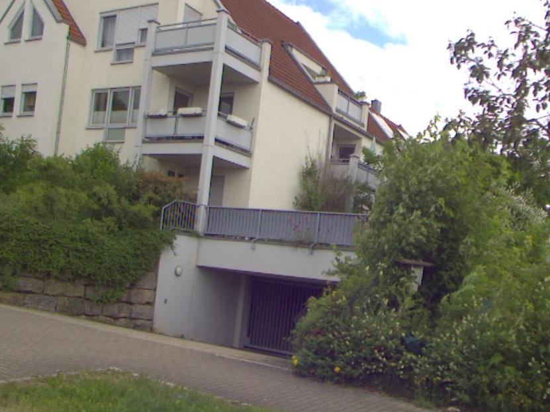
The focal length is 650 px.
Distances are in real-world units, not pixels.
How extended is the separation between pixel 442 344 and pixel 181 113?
46.2 feet

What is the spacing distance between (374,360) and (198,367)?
7.70 ft

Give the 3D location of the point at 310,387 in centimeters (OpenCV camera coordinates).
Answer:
(44, 219, 799)

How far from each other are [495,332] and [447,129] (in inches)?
122

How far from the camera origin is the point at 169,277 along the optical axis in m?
18.5

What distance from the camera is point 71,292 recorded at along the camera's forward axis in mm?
16092

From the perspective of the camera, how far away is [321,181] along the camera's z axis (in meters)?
24.8

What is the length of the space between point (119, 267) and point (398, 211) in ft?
28.8

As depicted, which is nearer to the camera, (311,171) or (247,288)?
(247,288)

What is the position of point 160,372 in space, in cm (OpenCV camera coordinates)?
(-143, 200, 807)

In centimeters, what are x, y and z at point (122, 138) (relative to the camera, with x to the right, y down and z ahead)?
(-532, -222, 2355)

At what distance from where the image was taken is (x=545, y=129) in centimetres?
480

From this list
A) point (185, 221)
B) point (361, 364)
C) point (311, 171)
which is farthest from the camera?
point (311, 171)

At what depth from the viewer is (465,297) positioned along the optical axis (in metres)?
8.34

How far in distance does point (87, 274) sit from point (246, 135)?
744 cm

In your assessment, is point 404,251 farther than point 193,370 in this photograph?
Yes

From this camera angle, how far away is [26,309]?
14645mm

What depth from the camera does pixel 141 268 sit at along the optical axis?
17469mm

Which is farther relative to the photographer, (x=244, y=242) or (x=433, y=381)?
(x=244, y=242)

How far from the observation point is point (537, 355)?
698 centimetres

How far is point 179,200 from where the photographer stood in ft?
61.7

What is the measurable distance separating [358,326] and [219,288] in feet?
39.5

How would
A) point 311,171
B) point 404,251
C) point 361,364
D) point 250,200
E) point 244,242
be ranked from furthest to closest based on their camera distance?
point 311,171 → point 250,200 → point 244,242 → point 404,251 → point 361,364
